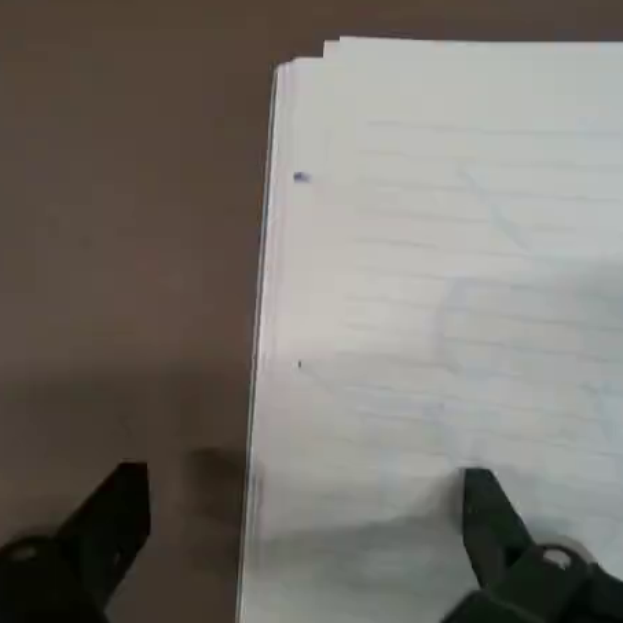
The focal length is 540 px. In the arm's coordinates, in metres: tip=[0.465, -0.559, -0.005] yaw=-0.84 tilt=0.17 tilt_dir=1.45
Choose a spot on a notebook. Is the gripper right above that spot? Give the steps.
Notebook: at (519, 264)
Going straight down, the gripper lands at: (308, 473)
Gap right in the image ≈ 0.058 m
Gap up in the image ≈ 0.060 m
Image right, in the arm's axes = (cos(yaw), sin(yaw)) = (cos(-0.84), sin(-0.84)) = (0.667, -0.745)
Image up, in the arm's axes = (-sin(yaw), cos(yaw)) = (0.745, 0.667)
Move = gap right × image right + gap up × image up = 0.058 × (0.667, -0.745) + 0.060 × (0.745, 0.667) = (0.083, -0.003) m
Goal = tip + move = (0.465, -0.559) + (0.083, -0.003) = (0.548, -0.562) m
Length of the move = √(0.083² + (-0.003)²) = 0.083 m
Lined up (within 0.02 m)? 0.083 ≥ 0.02, so no
